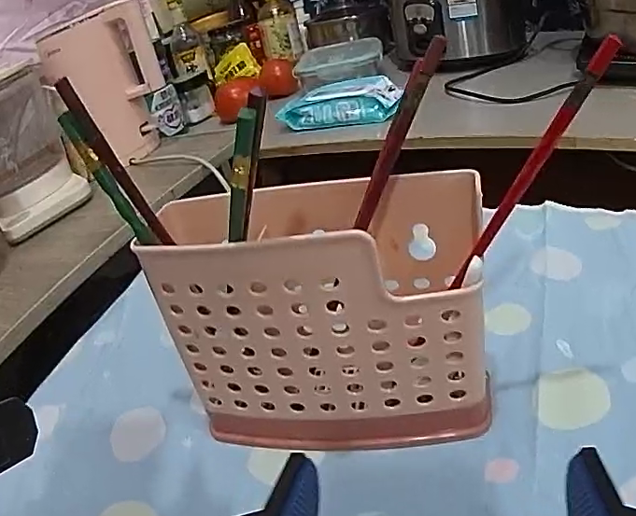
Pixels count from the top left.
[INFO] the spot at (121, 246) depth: 25 inches
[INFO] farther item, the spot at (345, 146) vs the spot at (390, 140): the spot at (345, 146)
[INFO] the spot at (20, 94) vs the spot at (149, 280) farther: the spot at (20, 94)
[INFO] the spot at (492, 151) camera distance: 29 inches
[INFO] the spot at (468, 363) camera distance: 12 inches
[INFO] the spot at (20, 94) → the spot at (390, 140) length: 25 inches
